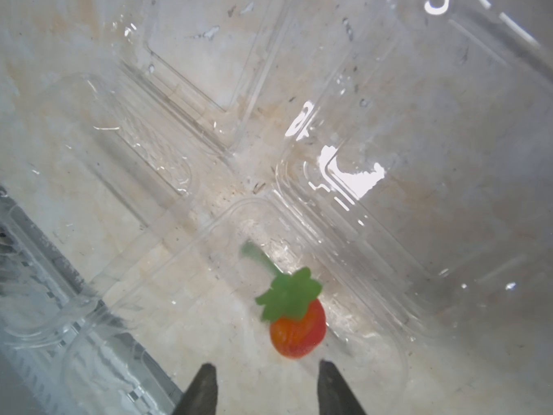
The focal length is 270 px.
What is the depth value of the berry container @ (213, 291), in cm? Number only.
16.3
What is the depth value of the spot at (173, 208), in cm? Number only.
16.3
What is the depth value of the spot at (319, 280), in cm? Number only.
13.6
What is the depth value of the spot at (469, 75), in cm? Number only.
10.1
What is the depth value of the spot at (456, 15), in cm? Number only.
9.9
